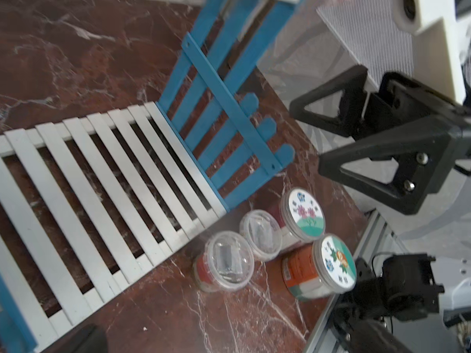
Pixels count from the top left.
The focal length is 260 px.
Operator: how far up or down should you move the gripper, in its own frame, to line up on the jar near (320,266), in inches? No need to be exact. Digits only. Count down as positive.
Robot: 7
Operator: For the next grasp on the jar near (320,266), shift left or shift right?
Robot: right
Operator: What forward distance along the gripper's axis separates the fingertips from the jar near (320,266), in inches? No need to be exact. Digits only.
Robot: 9
